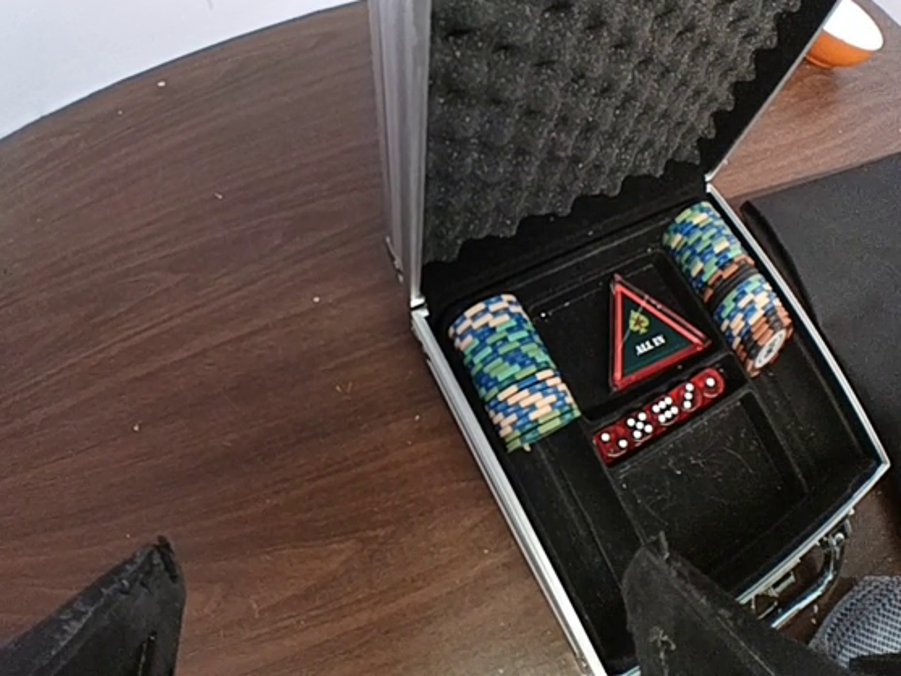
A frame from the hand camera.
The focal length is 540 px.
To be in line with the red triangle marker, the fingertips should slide one hundred thirty-seven millimetres to the right.
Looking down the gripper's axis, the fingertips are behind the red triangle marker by one hundred eighty-three millimetres.
